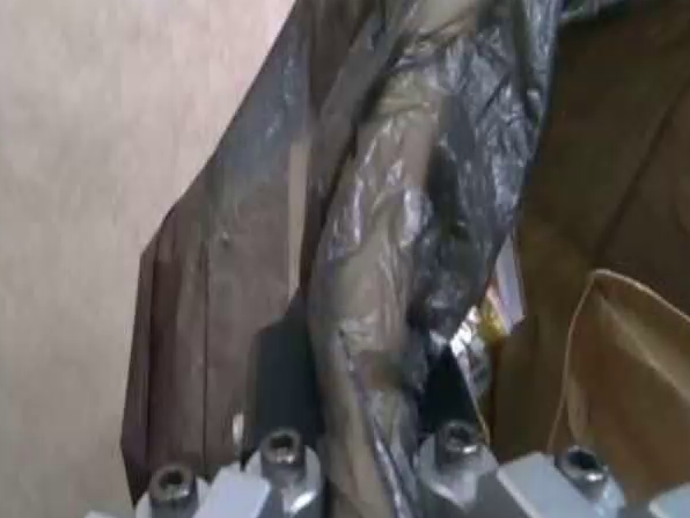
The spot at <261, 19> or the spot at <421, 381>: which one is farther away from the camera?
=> The spot at <261, 19>
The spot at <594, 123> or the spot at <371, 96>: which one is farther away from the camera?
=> The spot at <594, 123>
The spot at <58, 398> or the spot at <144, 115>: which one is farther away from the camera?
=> The spot at <144, 115>
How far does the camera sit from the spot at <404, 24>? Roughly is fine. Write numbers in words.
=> Eleven centimetres
